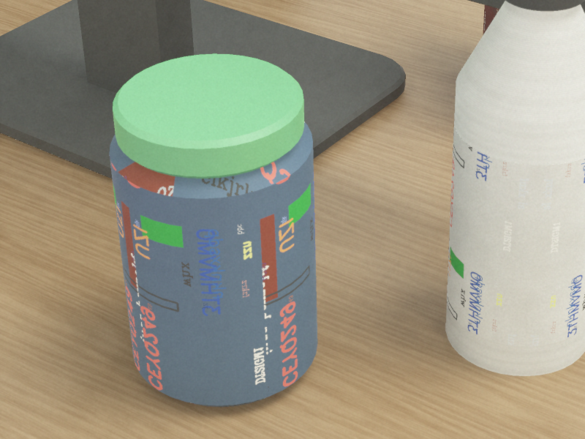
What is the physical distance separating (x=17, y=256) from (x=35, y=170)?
7.3 centimetres

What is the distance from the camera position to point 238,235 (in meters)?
0.484

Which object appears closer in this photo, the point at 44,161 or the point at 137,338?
the point at 137,338

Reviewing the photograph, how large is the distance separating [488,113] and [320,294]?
137 mm

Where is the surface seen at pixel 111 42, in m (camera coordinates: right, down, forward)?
(-0.092, -0.091, 0.709)

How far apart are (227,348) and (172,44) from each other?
0.233 m

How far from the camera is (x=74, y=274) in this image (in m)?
0.609

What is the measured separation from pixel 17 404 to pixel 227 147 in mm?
146

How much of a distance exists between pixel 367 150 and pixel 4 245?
18.4cm

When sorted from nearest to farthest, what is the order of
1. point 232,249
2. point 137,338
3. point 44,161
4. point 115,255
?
point 232,249 < point 137,338 < point 115,255 < point 44,161

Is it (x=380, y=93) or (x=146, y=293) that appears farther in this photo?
(x=380, y=93)

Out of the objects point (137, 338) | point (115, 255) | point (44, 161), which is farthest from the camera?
point (44, 161)

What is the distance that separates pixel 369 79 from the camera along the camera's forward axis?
0.730m

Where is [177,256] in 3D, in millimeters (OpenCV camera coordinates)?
(-41, 13, 489)

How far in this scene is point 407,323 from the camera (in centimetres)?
57.3

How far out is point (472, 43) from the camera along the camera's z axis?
78.4 centimetres

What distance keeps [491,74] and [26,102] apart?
1.026 feet

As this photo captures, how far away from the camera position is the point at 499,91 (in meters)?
0.485

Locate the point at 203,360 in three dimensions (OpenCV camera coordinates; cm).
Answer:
(-3.3, 5.2, 51.3)

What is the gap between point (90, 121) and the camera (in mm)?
702

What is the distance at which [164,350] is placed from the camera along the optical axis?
1.699ft

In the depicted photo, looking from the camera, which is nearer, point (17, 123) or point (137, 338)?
point (137, 338)

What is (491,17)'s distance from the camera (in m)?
0.731
